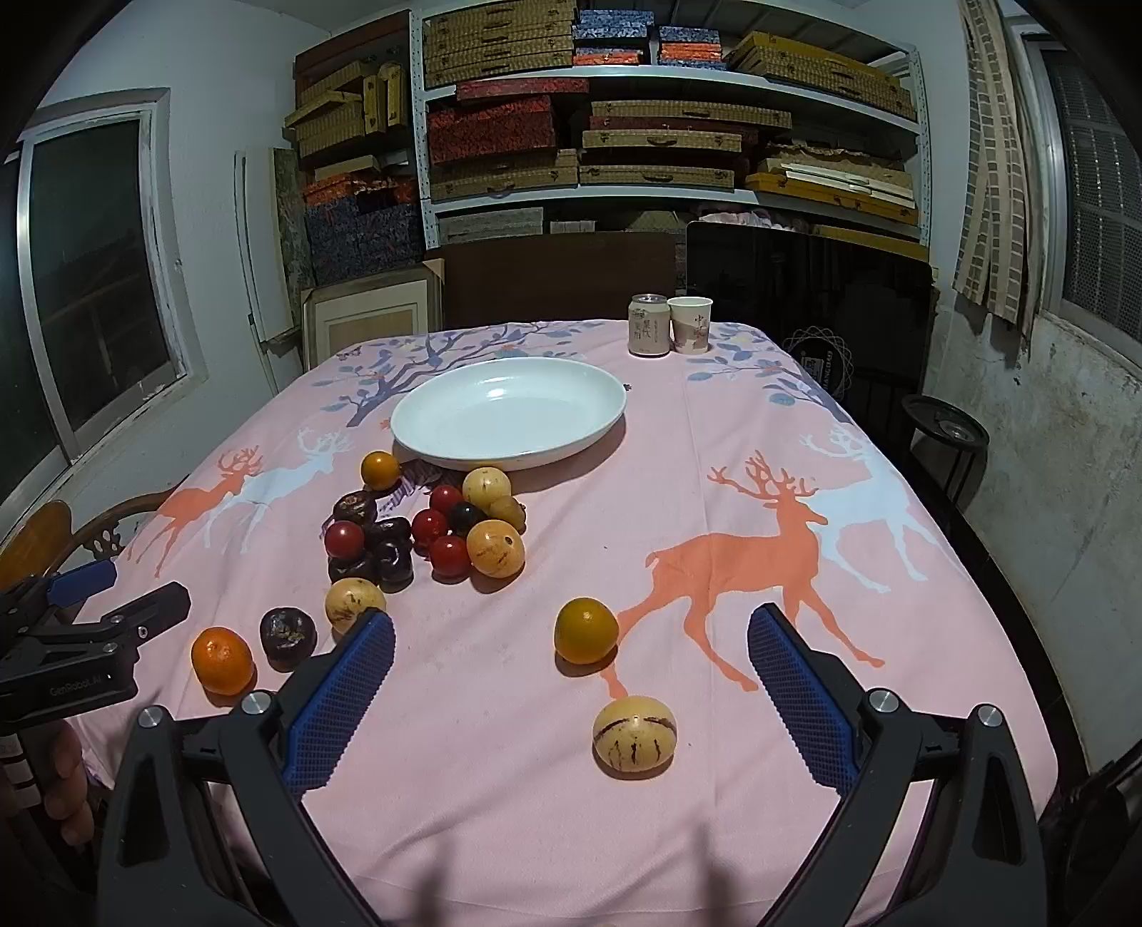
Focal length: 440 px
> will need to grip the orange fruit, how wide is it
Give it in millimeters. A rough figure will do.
Roughly 36 mm
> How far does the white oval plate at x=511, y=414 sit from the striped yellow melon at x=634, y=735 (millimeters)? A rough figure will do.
Roughly 394 mm
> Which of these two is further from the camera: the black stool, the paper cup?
The black stool
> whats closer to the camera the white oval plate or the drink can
The white oval plate
